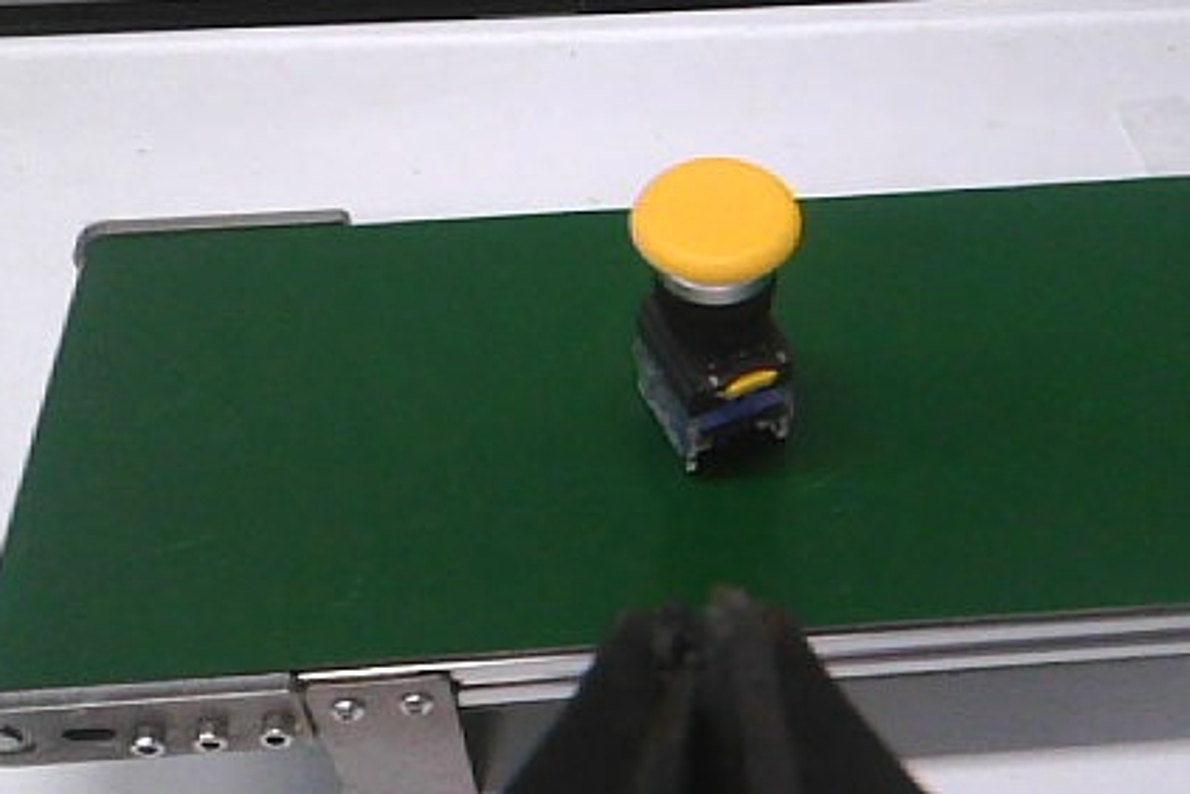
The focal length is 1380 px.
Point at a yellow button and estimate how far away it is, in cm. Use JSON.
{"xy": [715, 221], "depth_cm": 31.6}
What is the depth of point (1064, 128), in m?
0.553
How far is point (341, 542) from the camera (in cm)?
34.5
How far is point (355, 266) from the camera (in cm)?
40.8
